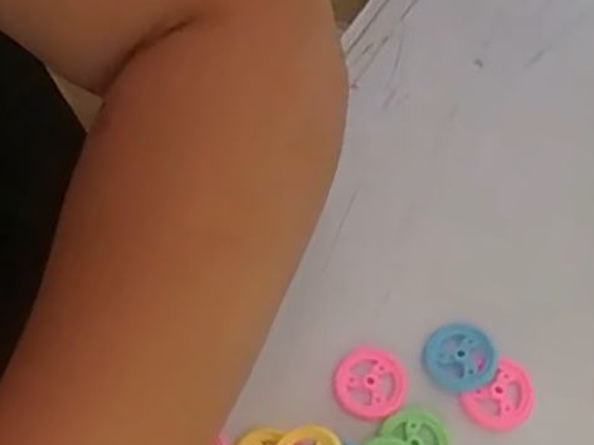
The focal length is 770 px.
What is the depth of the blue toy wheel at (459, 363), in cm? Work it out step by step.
Endpoints: (420, 358), (497, 358)
Physical size ≈ 3.2 cm
Size in pixels = 497 - 420 = 77 px
Depth = focal length * physical size / size in pixels = 770 * 3.2 / 77 = 32.0 cm
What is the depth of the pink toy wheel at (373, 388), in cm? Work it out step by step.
Endpoints: (331, 383), (406, 383)
Physical size ≈ 3.1 cm
Size in pixels = 406 - 331 = 75 px
Depth = focal length * physical size / size in pixels = 770 * 3.1 / 75 = 31.8 cm
